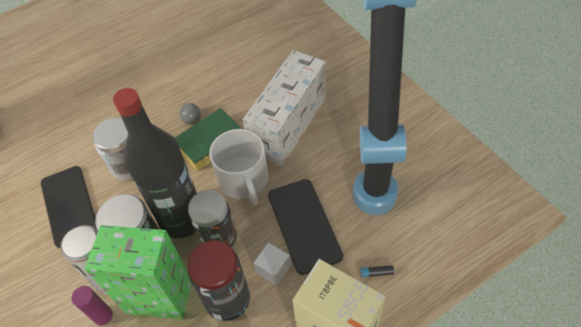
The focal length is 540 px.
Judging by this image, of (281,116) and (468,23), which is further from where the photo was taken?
(468,23)

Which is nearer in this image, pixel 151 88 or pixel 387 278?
pixel 387 278

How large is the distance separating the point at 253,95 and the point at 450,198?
410mm

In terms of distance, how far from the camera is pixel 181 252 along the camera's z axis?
0.857 meters

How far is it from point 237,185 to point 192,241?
0.114 meters

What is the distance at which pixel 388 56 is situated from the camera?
26.64 inches

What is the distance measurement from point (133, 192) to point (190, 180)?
176 millimetres

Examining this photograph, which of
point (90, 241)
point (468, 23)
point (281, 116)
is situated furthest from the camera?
point (468, 23)

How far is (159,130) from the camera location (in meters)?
0.709

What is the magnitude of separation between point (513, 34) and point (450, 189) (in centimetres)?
160.9

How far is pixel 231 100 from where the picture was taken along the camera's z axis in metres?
1.029

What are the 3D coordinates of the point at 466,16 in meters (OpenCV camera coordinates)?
(0.753, -0.628, 2.317)

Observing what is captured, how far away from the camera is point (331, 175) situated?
3.026 ft

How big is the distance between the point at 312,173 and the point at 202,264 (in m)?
0.297

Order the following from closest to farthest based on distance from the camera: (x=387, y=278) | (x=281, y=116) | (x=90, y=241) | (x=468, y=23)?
(x=90, y=241) < (x=387, y=278) < (x=281, y=116) < (x=468, y=23)

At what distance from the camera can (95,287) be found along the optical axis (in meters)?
0.800

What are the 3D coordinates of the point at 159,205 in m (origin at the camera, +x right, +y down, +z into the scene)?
(-0.189, 0.061, 0.783)

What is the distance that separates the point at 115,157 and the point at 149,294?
10.26 inches

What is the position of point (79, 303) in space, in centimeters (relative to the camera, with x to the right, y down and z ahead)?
(-28.4, 18.9, 72.9)

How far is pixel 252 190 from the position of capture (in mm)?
841

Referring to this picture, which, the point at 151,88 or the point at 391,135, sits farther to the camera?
the point at 151,88

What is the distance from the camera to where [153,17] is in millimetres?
1173

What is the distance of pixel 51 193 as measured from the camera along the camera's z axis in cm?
92.3
